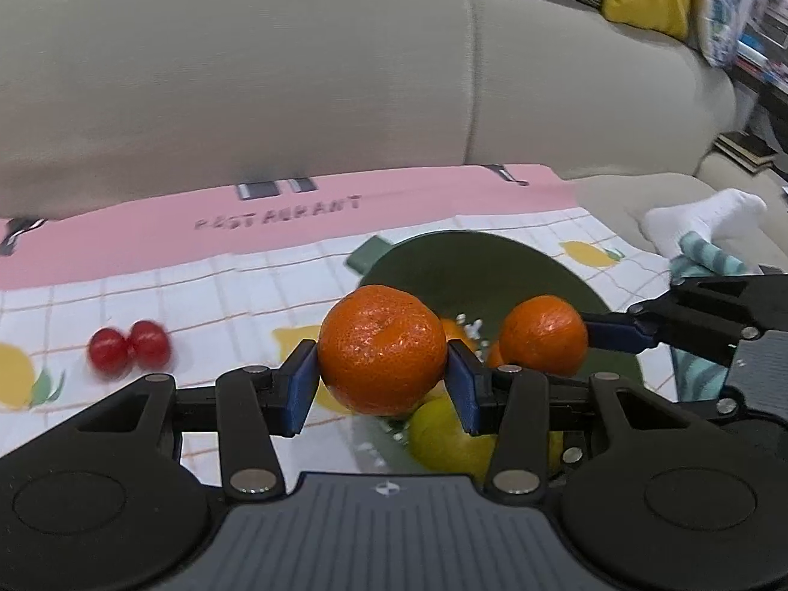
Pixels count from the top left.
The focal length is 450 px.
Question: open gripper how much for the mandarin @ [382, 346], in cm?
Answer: 4.1 centimeters

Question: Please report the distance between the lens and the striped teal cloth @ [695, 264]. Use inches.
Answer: 16.4 inches

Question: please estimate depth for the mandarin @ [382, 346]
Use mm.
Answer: 131 millimeters

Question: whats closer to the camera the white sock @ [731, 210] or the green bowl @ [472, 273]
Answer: The green bowl

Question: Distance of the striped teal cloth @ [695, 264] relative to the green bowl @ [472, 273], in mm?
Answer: 293 millimeters

